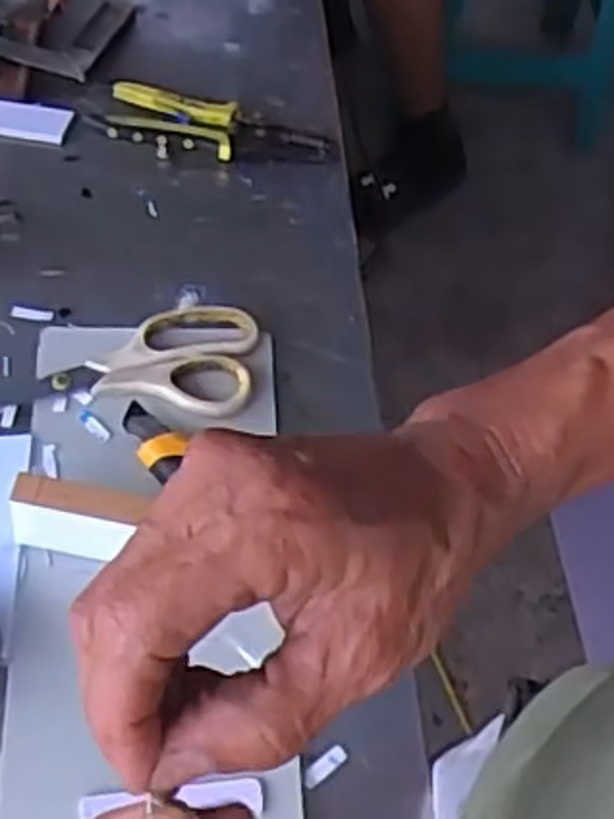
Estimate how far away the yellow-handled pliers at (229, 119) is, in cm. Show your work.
Opposite edges: (111, 97), (334, 148)
Physical size parallel to the image plane ≈ 16.3 cm
Size in the image = sqrt((334 - 111)^2 + (148 - 97)^2) = 229 px
Focal length ≈ 1090 px
Distance from the camera = focal length * physical size / size in the image = 1090 * 16.3 / 229 = 77.6 cm
